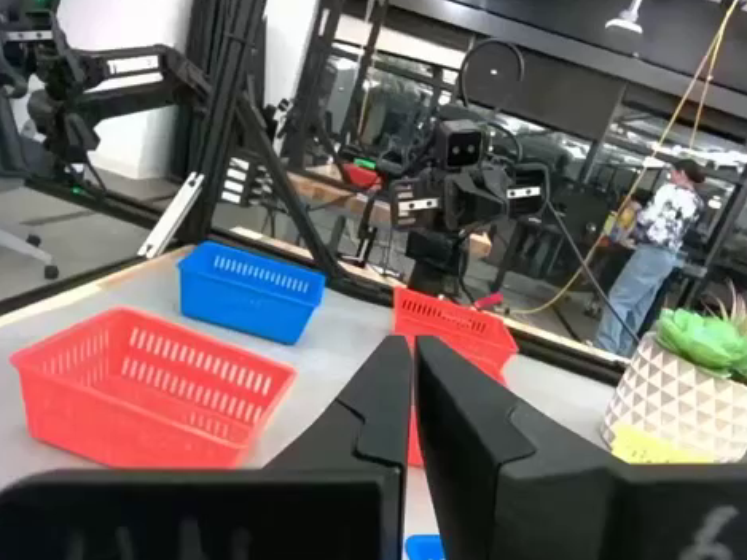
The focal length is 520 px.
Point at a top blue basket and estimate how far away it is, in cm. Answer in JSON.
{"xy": [250, 293], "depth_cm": 52.4}
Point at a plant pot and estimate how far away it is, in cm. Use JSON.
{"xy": [696, 411], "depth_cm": 48.7}
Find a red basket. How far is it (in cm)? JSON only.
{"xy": [465, 336], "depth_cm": 58.2}
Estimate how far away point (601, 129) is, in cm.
402.3
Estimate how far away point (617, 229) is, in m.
3.793
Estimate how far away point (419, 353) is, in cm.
9.4
